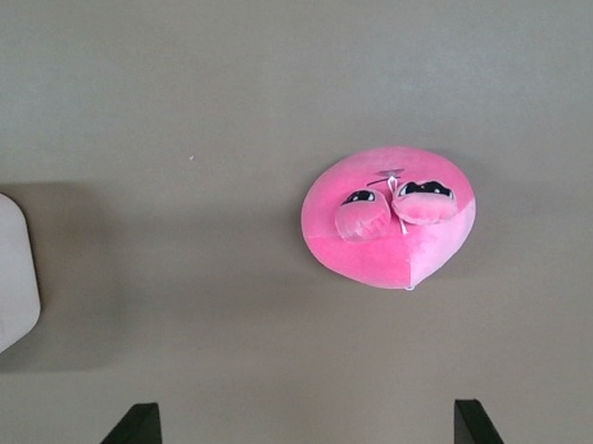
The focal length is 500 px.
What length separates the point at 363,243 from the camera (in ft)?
1.55

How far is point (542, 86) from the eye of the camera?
561mm

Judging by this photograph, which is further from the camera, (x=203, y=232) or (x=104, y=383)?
(x=104, y=383)

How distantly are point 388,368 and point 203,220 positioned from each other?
1.016 feet

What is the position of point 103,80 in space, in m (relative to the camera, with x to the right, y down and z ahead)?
(-0.234, -0.173, 0.629)

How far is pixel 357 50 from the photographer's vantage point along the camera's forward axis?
583 millimetres

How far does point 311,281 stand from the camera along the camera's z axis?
25.22 inches

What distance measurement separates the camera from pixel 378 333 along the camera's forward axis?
64.1 centimetres

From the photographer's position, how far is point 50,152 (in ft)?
2.15

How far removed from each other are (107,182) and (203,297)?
0.621 ft

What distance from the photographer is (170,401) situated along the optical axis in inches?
27.42

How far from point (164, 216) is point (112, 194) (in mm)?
72

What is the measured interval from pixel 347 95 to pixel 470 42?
0.510 feet

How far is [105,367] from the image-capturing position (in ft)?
2.30

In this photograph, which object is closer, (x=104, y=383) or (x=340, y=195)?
(x=340, y=195)

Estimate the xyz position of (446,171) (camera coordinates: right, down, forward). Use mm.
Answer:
(156, -53, 508)

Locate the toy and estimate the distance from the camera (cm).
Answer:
(388,217), 43.5 cm

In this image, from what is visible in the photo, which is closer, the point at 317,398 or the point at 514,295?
the point at 514,295
